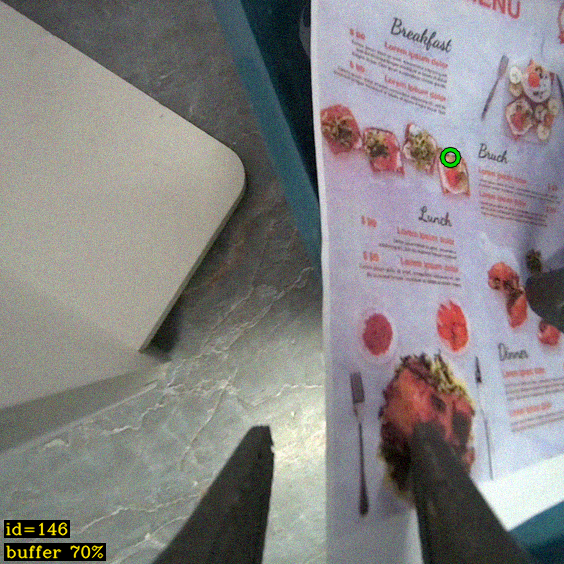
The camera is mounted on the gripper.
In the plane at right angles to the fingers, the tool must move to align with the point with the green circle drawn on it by 50 millimeters to the right and 53 millimeters up.
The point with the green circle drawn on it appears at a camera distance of 149 millimeters.
